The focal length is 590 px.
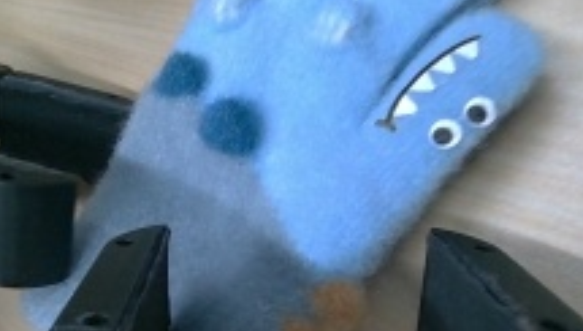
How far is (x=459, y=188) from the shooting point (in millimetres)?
120

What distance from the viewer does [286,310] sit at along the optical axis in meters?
0.111

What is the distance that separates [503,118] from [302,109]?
39mm

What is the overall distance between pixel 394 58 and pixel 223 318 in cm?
6.2

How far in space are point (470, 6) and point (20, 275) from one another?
0.104 metres

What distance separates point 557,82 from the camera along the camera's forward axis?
0.119 metres

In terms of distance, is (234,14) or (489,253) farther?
(234,14)

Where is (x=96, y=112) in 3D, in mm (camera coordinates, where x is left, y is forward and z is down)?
(51, 153, -14)

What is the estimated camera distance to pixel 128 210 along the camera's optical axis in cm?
13.2

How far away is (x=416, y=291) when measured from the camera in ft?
0.379

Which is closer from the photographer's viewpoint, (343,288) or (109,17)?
(343,288)

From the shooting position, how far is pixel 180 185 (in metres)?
0.130

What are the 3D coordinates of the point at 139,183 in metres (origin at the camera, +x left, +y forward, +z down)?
(0.035, 0.133, 0.004)

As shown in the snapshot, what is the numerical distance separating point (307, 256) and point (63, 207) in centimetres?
4.8

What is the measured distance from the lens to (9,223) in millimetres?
104

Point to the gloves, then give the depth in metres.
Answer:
(315, 158), 0.120 metres

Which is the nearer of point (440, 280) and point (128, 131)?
point (440, 280)

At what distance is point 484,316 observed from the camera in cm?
7.5
